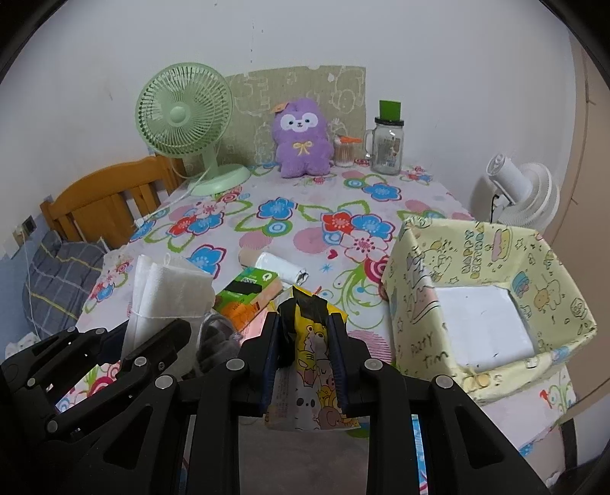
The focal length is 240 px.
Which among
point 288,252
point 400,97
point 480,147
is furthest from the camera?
point 480,147

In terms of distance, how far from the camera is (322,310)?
0.120m

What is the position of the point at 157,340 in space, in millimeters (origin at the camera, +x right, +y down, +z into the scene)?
(-77, 42, 102)

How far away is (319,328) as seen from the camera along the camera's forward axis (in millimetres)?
111

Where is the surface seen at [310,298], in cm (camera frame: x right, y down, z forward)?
(0.4, 1.9, 12.1)

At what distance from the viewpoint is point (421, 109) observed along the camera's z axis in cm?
51.6

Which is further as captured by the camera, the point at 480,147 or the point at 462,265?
the point at 480,147

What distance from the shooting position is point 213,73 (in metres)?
0.320

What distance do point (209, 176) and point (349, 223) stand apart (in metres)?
0.384

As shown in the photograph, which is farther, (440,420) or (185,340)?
(185,340)

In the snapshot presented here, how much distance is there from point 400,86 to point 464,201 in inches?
18.98

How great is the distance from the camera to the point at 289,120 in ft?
1.631

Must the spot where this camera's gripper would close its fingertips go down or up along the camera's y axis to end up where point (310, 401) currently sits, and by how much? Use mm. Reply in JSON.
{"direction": "down", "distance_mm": 23}

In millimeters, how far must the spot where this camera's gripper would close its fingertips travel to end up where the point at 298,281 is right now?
147

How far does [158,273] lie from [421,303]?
0.160m

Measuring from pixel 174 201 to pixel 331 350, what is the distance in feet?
1.817

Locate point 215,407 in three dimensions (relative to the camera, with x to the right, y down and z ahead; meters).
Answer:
(-0.025, 0.042, 0.055)

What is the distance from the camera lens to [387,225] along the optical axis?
361 mm

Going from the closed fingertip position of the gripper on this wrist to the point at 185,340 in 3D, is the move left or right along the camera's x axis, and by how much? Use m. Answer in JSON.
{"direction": "left", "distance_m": 0.074}

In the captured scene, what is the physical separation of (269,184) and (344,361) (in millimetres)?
498

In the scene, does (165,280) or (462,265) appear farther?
(462,265)

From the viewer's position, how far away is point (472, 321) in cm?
20.4

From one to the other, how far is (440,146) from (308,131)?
0.436 meters

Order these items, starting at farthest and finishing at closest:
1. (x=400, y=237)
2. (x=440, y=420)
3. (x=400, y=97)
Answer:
(x=400, y=97) > (x=400, y=237) > (x=440, y=420)

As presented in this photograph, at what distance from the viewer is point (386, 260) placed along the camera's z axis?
30.0 cm

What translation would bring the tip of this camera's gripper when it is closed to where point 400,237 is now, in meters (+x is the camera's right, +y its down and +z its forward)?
(0.085, -0.057, 0.066)

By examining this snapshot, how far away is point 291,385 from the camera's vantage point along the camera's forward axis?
91mm
